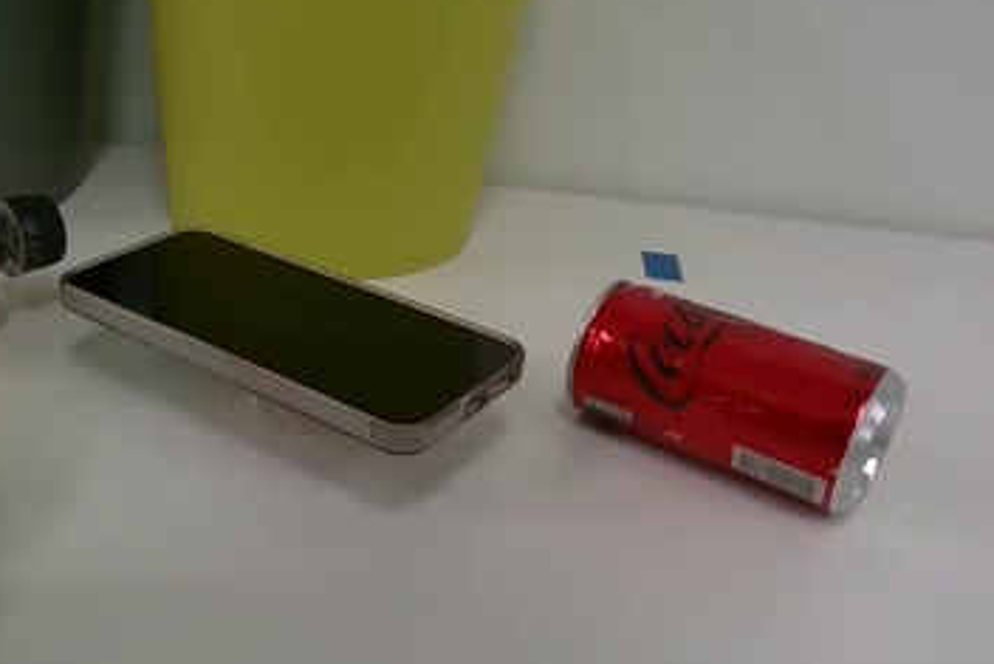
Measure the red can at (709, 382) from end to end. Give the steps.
Real size ≈ 10.8 cm
Opposite edges: (582, 333), (885, 451)
Size in pixels = √((885 − 582)² + (451 − 333)²) = 325 px
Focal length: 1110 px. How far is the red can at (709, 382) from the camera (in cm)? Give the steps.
Depth = focal length × real size / size in pixels = 1110 × 10.8 / 325 = 36.9 cm
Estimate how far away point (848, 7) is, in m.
0.594
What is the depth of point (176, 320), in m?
0.385
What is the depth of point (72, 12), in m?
0.544
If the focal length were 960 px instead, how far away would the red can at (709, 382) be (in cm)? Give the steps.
Depth = focal length × real size / size in pixels = 960 × 10.8 / 325 = 31.9 cm
